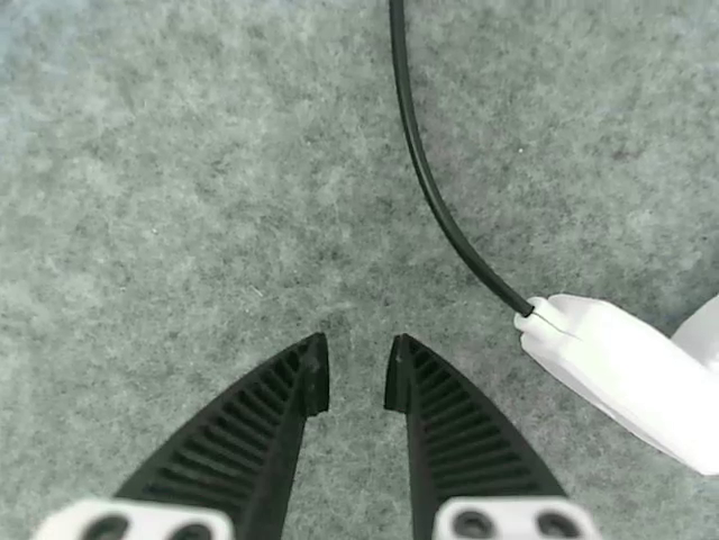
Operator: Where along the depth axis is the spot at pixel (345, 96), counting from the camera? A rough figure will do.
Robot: 14 centimetres
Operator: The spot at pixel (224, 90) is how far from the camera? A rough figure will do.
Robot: 13 centimetres
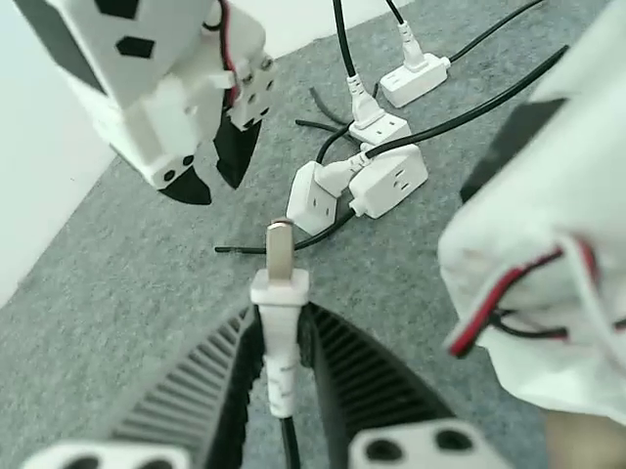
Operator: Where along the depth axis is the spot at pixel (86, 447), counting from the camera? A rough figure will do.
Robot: 7 centimetres
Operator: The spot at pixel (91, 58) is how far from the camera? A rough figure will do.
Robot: 14 centimetres
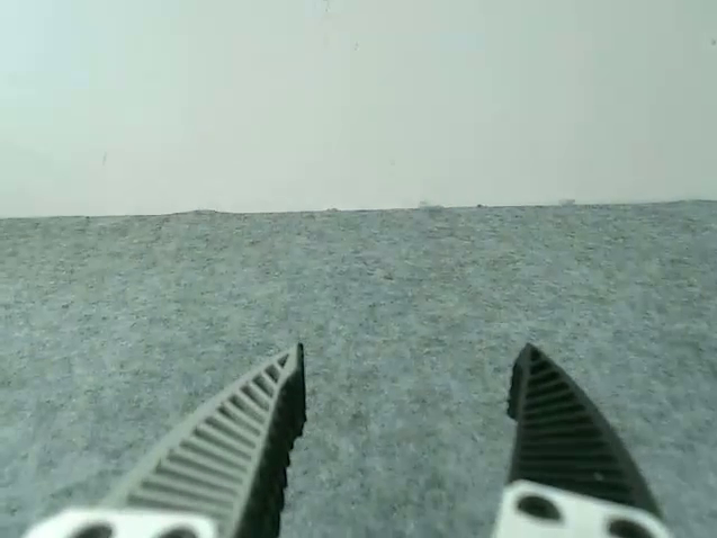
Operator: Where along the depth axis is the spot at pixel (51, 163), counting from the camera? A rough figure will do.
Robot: 40 centimetres
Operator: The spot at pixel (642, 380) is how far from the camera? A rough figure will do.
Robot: 26 centimetres
